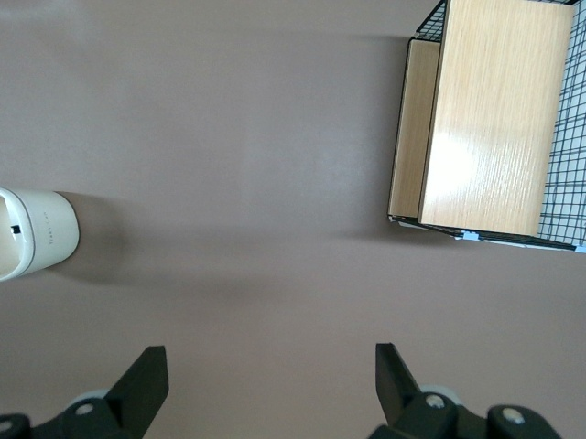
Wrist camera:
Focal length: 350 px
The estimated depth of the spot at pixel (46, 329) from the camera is 60.8 centimeters.
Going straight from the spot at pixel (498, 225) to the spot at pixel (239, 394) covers 50.5 centimeters.
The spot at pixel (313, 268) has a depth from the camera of 60.9 centimeters.
